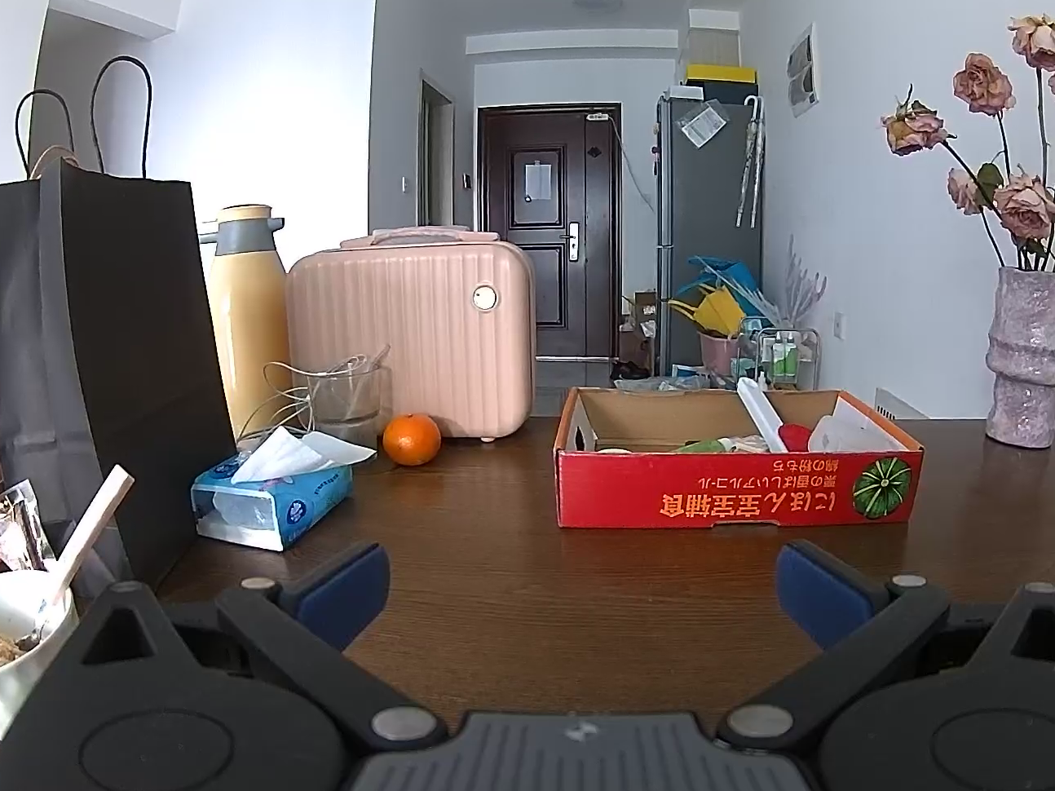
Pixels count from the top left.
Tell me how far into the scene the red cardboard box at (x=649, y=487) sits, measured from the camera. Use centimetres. Depth: 50.0 cm.
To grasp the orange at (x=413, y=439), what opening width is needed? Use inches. 2.5 in, roughly.
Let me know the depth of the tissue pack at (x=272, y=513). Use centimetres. It's 44.3 cm away.
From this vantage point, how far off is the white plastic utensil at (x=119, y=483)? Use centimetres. Close to 27.6 cm.
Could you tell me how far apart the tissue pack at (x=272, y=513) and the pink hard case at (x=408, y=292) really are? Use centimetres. ~32.1 cm
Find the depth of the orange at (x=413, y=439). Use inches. Maybe 25.3 in.
